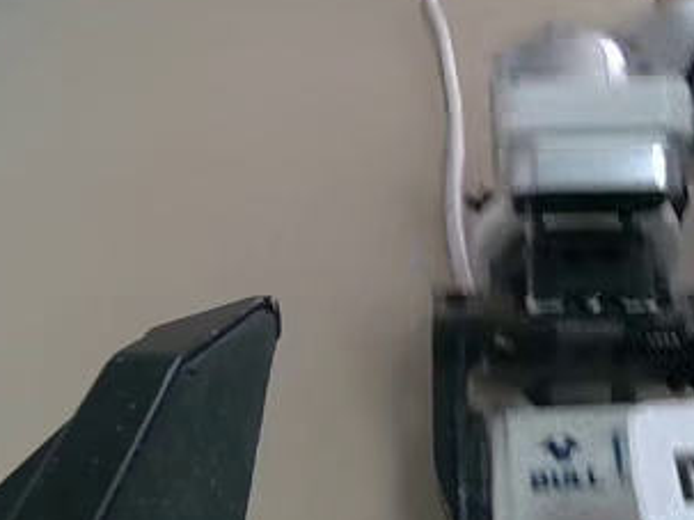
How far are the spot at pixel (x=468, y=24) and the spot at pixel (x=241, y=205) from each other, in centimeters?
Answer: 21.6 centimeters
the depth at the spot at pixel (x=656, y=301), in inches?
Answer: 10.1 inches
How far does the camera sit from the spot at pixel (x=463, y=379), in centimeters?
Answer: 26.7 centimeters
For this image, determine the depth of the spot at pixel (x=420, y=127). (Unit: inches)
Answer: 17.9 inches
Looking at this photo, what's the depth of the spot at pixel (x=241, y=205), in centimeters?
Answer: 42.0 centimeters
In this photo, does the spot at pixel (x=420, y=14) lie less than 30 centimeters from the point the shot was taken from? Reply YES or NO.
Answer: NO
